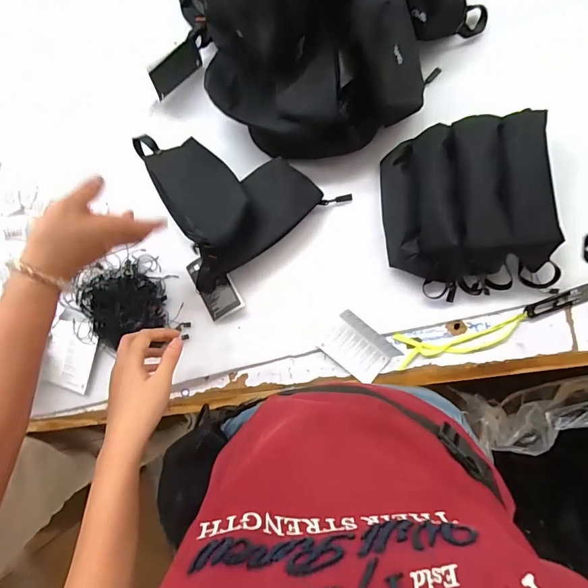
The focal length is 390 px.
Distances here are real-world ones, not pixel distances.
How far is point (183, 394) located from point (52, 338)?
0.218m

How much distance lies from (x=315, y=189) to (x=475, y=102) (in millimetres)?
245

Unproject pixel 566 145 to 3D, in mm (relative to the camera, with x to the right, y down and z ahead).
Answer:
(342, -186, 484)

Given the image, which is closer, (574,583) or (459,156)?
(574,583)

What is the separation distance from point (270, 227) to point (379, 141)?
192 millimetres

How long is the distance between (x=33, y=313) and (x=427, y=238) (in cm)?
42.1

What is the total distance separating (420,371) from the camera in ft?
1.698

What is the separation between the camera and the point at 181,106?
23.32 inches

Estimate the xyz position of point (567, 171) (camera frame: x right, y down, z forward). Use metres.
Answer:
(0.346, -0.155, 0.488)

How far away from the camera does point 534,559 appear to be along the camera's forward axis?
0.608ft

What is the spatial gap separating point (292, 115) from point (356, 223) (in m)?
0.163

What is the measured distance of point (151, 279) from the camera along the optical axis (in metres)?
0.565

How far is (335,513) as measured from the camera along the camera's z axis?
9.82 inches

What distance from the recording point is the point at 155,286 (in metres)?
0.563

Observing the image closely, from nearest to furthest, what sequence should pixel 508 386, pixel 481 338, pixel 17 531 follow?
pixel 481 338
pixel 17 531
pixel 508 386

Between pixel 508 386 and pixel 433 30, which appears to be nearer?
pixel 433 30

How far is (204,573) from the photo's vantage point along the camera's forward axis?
0.196 m

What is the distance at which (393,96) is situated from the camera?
0.486 m

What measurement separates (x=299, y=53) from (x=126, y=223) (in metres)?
0.298

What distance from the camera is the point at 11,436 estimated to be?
1.086 ft

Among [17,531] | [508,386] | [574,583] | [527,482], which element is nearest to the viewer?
[574,583]

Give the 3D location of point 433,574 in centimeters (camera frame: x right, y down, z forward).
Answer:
(6.5, 13.1, 18.0)
